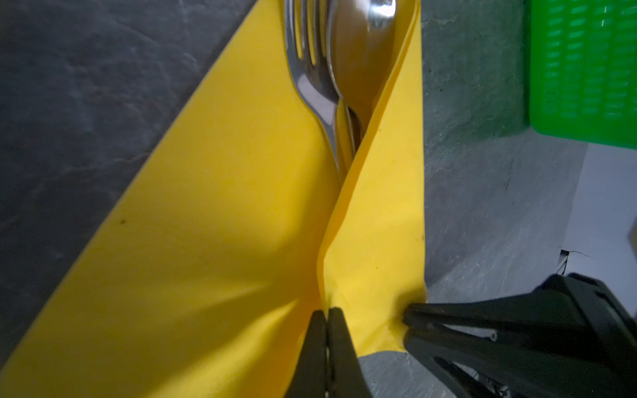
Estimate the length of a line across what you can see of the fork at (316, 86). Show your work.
True span ≈ 1.5 cm
Opposite edges: (296, 90), (332, 83)
Apparent span = sqrt((332 - 296)^2 + (90 - 83)^2) = 37 px
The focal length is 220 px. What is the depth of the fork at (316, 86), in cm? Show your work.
Distance = focal length * true span / apparent span = 220 * 1.5 / 37 = 8.9 cm
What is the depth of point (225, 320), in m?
0.09
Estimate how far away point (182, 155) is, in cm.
7.3
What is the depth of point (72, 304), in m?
0.07
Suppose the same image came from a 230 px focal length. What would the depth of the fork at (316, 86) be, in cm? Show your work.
Distance = focal length * true span / apparent span = 230 * 1.5 / 37 = 9.3 cm
